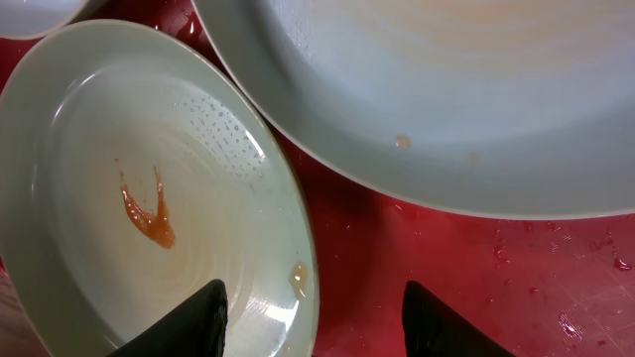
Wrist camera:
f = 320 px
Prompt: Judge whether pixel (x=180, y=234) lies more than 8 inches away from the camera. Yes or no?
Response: No.

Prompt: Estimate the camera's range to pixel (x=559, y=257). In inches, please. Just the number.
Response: 4.0

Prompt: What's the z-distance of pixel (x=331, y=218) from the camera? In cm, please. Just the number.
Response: 12.6

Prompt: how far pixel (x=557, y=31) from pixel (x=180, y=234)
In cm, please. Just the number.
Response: 15.6

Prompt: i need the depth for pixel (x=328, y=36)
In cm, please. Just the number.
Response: 10.7

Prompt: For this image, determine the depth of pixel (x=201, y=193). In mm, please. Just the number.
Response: 137

